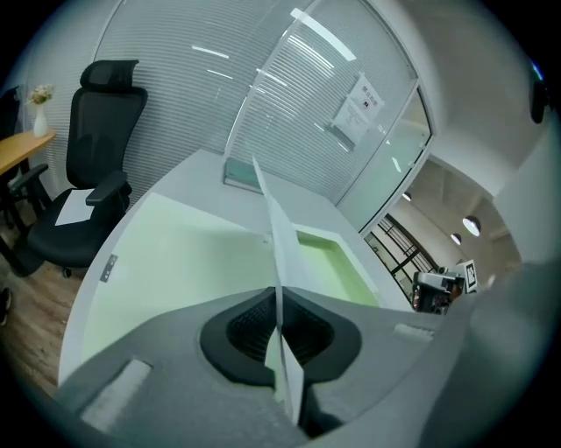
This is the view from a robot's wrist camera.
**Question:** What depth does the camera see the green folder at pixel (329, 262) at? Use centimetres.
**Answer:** 38.5

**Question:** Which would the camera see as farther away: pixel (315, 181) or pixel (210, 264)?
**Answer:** pixel (315, 181)

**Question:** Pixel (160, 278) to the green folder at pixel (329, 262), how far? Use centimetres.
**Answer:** 40.3

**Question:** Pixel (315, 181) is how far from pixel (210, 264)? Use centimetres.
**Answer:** 102.9

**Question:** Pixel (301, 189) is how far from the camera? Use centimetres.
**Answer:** 89.3

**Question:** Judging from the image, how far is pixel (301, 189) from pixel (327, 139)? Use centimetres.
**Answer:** 43.1

